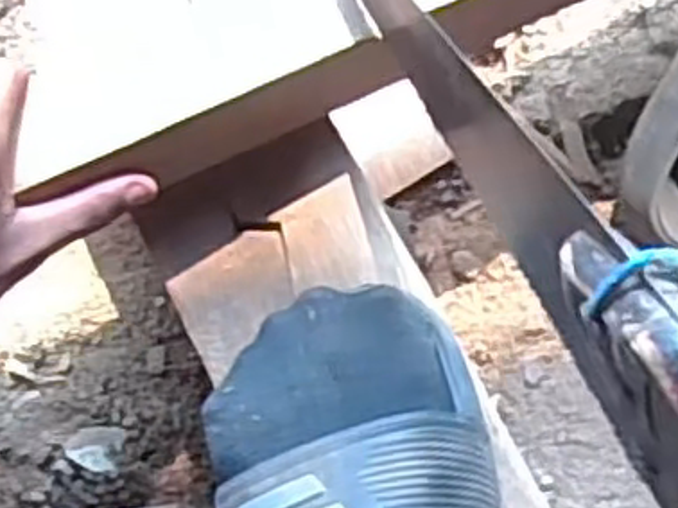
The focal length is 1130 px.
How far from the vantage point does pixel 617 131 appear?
1.860ft

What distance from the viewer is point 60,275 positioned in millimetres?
585

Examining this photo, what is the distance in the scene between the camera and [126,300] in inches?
23.00

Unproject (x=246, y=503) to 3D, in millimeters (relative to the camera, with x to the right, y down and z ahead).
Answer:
(-36, 95, 435)

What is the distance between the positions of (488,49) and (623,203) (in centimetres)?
10.4

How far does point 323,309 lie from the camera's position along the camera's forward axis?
17.73 inches

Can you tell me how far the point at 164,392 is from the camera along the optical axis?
1.907ft

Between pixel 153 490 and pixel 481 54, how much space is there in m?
0.28

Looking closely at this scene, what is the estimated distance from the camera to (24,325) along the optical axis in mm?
583

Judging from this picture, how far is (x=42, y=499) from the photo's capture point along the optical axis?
57.4cm

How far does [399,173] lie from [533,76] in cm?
8.4

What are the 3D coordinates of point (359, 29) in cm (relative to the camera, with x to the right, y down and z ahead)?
(0.8, -9.0, 44.8)

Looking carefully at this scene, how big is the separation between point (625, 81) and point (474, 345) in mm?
152

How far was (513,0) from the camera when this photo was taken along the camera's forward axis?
577mm

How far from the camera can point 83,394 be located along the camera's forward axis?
1.906 ft

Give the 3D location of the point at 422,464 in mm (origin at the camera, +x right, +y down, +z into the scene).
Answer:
(30, 77, 421)
